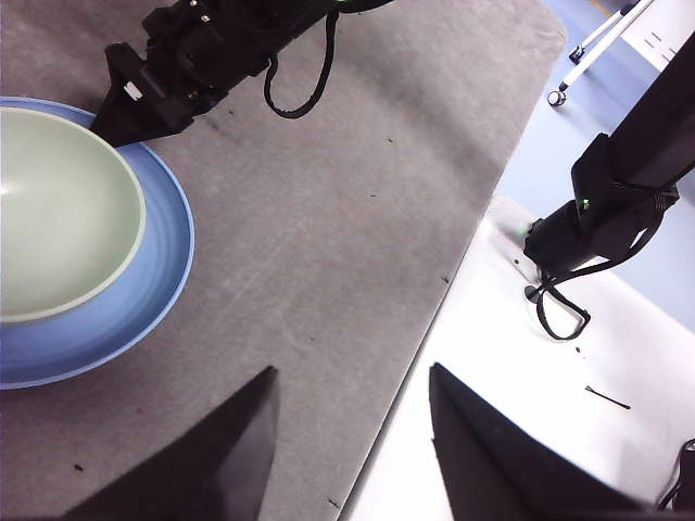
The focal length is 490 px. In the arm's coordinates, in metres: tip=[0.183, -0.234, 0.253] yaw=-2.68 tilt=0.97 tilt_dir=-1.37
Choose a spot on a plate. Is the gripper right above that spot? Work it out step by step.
Plate: at (57, 347)
Going straight down, the gripper lands at: (222, 498)
Error right in the image ≈ -0.109 m
Error up in the image ≈ 0.072 m
Image right, in the arm's axes = (cos(yaw), sin(yaw)) = (cos(-2.68), sin(-2.68)) = (-0.895, -0.445)
Image up, in the arm's axes = (-sin(yaw), cos(yaw)) = (0.445, -0.895)
Move = error right · image right + error up · image up = -0.109 · (-0.895, -0.445) + 0.072 · (0.445, -0.895) = (0.130, -0.016) m
Goal = tip + move = (0.183, -0.234) + (0.130, -0.016) = (0.313, -0.250) m
Distance to move = √(0.130² + (-0.016)²) = 0.131 m
Lined up (within 0.02 m)? 0.131 ≥ 0.02, so no
